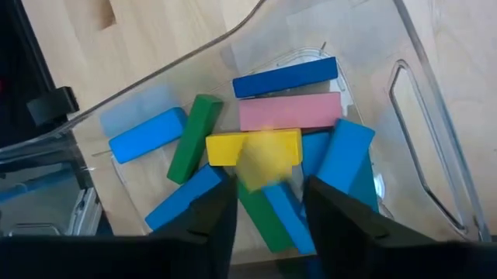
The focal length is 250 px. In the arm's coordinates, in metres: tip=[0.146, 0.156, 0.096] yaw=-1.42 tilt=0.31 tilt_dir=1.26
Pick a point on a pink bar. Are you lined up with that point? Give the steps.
Pink bar: pixel (291, 112)
Where the gripper would land: (293, 146)
Offset right in the image: about -0.005 m
Offset up in the image: about 0.022 m
Image right, in the arm's axes = (cos(yaw), sin(yaw)) = (cos(-1.42), sin(-1.42)) = (0.150, -0.989)
Image up, in the arm's axes = (-sin(yaw), cos(yaw)) = (0.989, 0.150)
Move = offset right * image right + offset up * image up = -0.005 * (0.150, -0.989) + 0.022 * (0.989, 0.150) = (0.021, 0.008) m
Goal = tip + move = (0.146, 0.156) + (0.021, 0.008) = (0.167, 0.164) m
Length of the move = sqrt(0.021^2 + 0.008^2) = 0.022 m
Lined up (within 0.02 m)? 0.022 >= 0.02, so no
